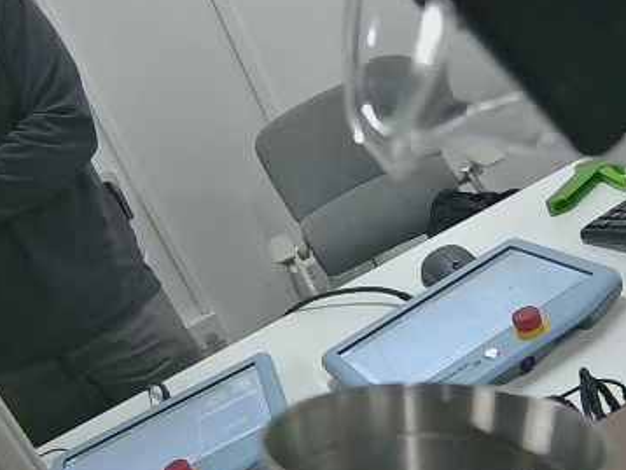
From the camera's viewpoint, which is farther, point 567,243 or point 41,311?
point 41,311

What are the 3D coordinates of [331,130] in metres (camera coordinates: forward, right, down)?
(2.030, 0.046, -0.259)

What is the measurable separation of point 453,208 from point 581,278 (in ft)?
3.654

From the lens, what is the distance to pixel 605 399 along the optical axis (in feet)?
2.080

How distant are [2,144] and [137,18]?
3.559ft

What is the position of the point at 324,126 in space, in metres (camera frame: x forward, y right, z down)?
(2.026, 0.029, -0.267)

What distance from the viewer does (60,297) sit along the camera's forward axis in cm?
136.3

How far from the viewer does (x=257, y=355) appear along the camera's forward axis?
102.5 centimetres

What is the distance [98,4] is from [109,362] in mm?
1166

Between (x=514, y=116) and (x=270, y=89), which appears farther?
(x=270, y=89)

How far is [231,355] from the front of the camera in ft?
3.755

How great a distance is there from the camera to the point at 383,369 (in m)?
0.871

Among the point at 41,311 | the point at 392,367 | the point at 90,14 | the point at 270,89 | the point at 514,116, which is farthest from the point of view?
the point at 270,89

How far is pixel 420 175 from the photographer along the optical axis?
2068 millimetres

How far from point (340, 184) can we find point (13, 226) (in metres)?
0.938

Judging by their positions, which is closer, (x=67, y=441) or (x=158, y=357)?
(x=67, y=441)

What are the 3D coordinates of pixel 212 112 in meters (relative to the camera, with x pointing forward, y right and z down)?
(2.355, -0.284, -0.347)

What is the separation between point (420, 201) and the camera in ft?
6.768

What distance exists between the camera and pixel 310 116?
201.6 centimetres

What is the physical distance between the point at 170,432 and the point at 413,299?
12.95 inches

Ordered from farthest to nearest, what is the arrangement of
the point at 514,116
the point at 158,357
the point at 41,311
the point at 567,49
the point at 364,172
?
the point at 364,172
the point at 158,357
the point at 41,311
the point at 514,116
the point at 567,49

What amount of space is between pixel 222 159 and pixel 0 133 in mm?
1125

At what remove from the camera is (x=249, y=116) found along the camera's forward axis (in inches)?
94.01
